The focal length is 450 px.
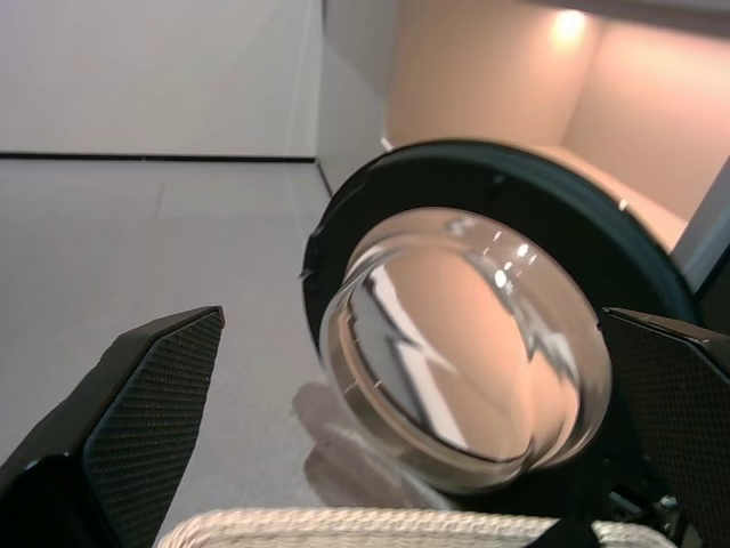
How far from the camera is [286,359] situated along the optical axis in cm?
96.6

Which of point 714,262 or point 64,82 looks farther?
point 64,82

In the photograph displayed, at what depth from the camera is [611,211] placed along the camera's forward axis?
32.8 cm

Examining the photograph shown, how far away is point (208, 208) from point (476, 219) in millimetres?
1275

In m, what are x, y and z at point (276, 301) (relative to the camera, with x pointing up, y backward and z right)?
(-0.059, -1.124, -0.208)

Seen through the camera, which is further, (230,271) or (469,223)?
(230,271)

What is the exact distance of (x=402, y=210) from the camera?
1.374ft

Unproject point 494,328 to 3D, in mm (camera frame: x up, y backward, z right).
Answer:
(-44, -394, 119)

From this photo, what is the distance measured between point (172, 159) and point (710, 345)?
1.936m

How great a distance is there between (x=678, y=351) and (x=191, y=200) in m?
1.592

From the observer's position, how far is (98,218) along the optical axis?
135.3 centimetres

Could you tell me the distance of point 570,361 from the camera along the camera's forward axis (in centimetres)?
36.6

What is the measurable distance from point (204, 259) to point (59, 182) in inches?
28.04

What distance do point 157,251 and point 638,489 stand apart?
1209 mm

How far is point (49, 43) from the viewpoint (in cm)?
145.2

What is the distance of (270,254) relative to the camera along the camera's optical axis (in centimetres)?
130.7

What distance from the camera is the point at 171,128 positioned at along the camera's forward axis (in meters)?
1.707

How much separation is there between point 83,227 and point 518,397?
1.333m

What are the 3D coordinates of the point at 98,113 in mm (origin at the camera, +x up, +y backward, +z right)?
(602, -1615, -951)

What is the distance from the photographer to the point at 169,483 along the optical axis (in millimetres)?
83

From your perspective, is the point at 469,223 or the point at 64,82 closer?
the point at 469,223

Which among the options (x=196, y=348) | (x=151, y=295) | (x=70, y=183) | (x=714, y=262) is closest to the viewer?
(x=196, y=348)

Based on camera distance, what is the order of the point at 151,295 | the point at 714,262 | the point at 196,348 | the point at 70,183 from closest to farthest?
1. the point at 196,348
2. the point at 714,262
3. the point at 151,295
4. the point at 70,183
